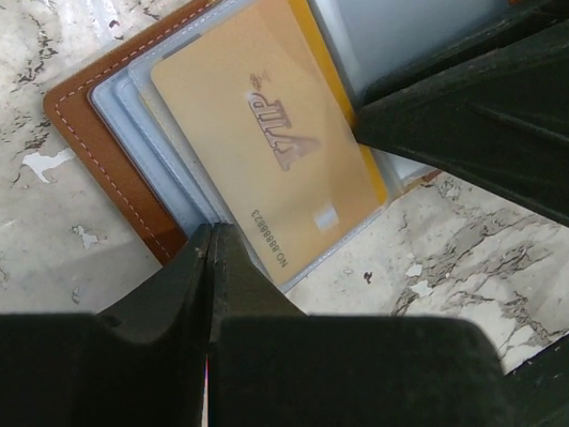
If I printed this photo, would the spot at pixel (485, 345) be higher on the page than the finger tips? no
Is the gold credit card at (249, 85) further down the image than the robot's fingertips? no
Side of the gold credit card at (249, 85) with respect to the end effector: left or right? right
